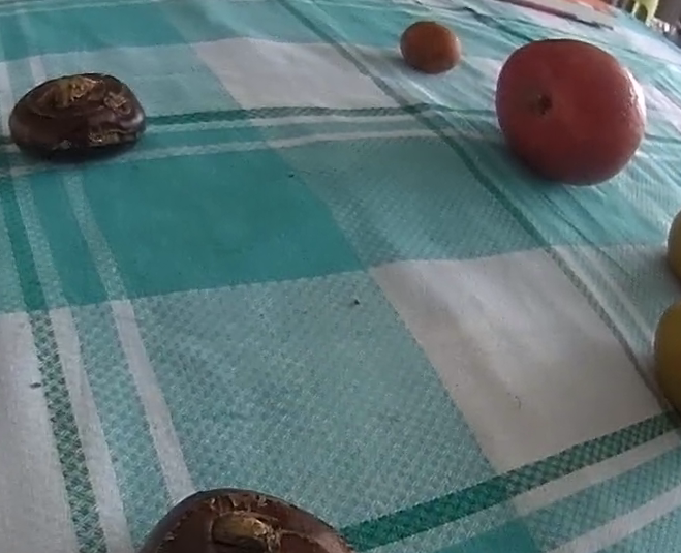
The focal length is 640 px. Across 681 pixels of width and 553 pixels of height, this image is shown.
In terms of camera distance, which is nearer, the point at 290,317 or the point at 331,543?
the point at 331,543

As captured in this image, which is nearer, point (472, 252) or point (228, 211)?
point (228, 211)

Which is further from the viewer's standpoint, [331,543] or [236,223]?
[236,223]

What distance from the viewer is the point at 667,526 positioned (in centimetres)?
15.6

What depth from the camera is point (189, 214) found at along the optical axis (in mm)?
197

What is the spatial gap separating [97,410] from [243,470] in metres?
0.037

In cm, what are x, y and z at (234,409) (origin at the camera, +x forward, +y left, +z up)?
(14.7, 2.5, -3.1)

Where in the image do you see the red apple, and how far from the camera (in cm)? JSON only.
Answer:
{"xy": [569, 111], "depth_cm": 25.5}

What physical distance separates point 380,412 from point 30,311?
0.095 metres

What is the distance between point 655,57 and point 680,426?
58.1 cm

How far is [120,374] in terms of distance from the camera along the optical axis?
0.478 feet

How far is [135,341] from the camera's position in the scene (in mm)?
155

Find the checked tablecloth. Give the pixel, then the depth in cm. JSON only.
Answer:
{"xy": [270, 233], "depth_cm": 20.0}

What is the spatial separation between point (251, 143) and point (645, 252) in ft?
0.576

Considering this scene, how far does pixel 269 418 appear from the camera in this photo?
0.148 m

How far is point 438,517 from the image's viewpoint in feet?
0.461

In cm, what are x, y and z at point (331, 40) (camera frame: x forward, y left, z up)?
(34.4, 0.0, 13.4)

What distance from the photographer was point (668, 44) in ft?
2.394

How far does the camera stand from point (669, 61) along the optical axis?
25.11 inches
